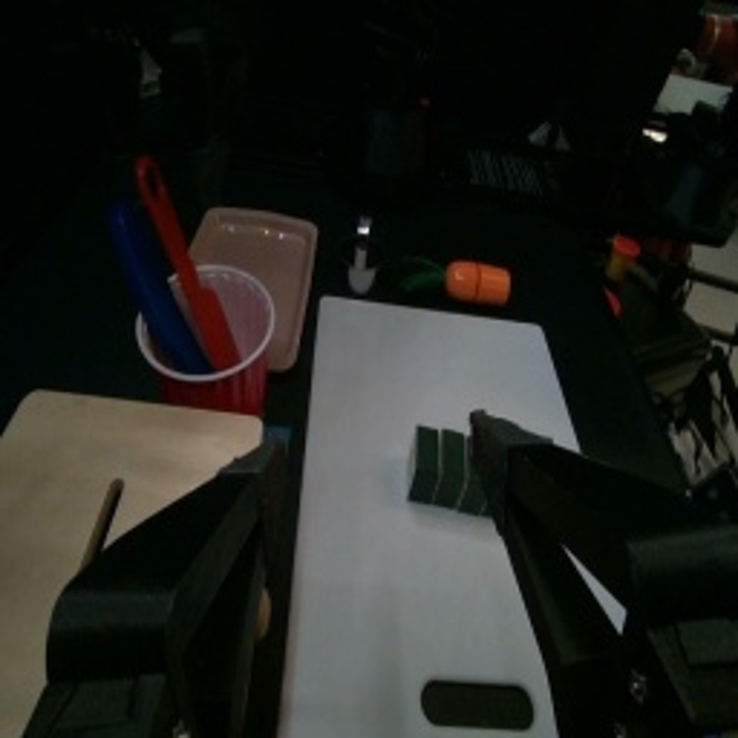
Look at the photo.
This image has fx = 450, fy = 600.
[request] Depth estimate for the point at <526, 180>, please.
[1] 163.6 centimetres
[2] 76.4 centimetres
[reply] 2
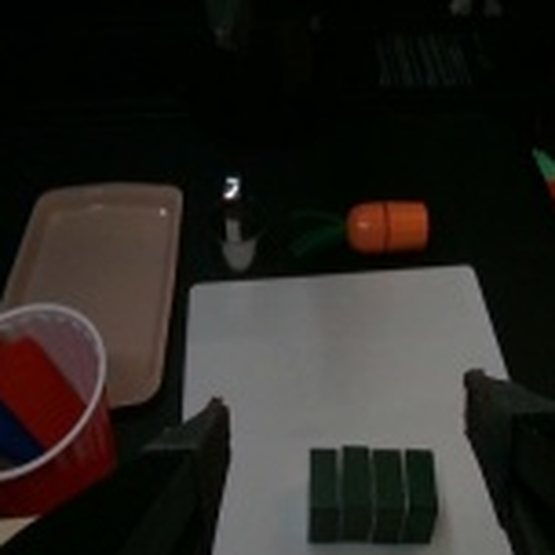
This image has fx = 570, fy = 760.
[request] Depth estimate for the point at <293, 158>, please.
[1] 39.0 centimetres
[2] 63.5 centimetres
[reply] 2
